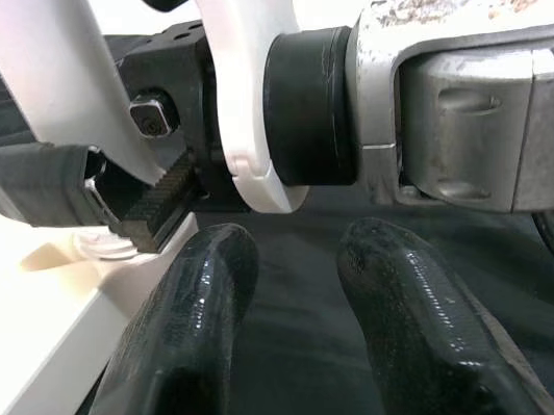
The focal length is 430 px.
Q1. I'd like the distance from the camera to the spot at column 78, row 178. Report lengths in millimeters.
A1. 104 millimeters.

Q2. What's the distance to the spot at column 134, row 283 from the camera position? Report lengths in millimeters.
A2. 178 millimeters.

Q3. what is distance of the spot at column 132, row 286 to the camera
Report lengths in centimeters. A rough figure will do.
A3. 18 centimeters.

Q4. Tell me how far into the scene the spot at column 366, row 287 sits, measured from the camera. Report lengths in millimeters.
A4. 83 millimeters.

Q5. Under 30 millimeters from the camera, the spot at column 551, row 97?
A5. No.

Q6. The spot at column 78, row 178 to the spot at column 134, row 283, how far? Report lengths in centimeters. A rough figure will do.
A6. 9 centimeters.

